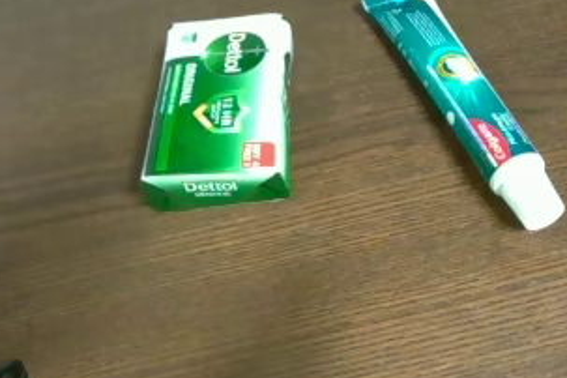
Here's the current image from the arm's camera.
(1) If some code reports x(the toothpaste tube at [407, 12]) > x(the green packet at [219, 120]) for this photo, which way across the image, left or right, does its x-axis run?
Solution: Right
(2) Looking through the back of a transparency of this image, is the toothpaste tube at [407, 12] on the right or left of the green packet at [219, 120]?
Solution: Left
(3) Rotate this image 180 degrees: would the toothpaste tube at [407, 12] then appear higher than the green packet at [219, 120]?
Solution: No
